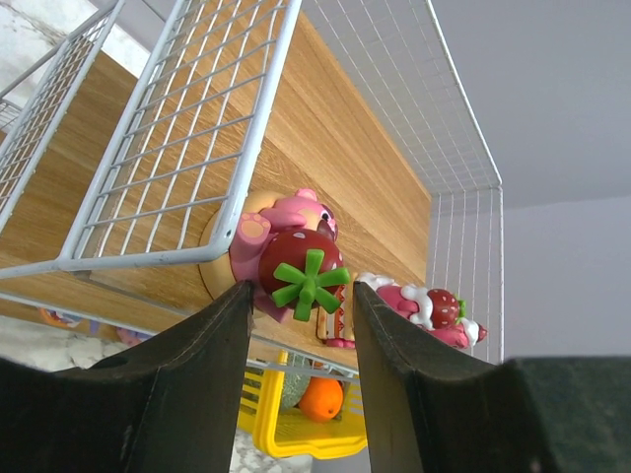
Q: How far away from the viewer does the glossy pink plastic bear toy at (286, 232) sit in inches? A rough figure will do.
A: 6
Q: i need the depth for pixel (70, 29)
[inches] A rough figure will do.
A: 20
Q: Estimate the distance that separates the glossy pink plastic bear toy at (286, 232) and pixel (571, 165). [inches] A rough figure will do.
A: 28
Q: I want to know how far pixel (571, 165) is from the camera. [inches] A rough figure will do.
A: 27
